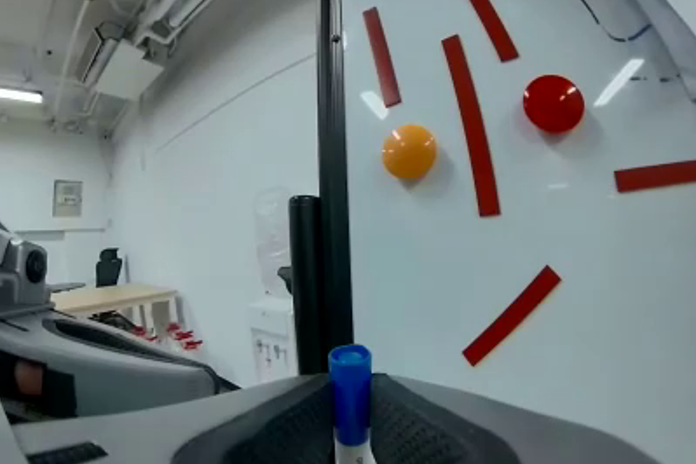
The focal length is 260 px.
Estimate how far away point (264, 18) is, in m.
1.474
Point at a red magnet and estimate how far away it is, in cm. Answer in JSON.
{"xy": [555, 103], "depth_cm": 9.5}
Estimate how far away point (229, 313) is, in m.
1.684
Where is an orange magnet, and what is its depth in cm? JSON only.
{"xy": [410, 152], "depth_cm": 13.0}
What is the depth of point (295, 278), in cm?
16.8
